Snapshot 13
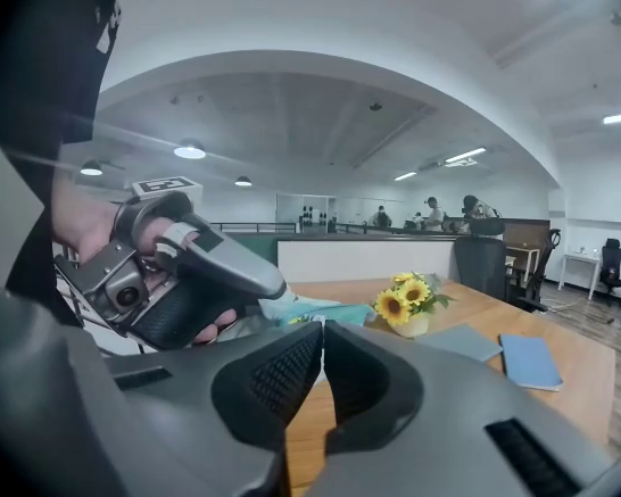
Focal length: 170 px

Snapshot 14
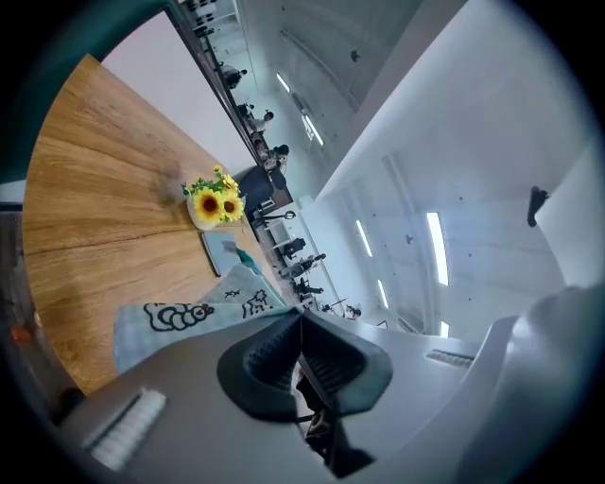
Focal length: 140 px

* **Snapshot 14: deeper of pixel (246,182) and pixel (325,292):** Pixel (325,292).
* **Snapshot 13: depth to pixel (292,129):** 9.9 feet.
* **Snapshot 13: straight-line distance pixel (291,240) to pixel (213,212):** 14.0 feet.
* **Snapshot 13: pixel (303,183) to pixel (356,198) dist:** 5.0 feet.
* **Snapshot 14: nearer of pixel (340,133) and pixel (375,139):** Pixel (375,139).
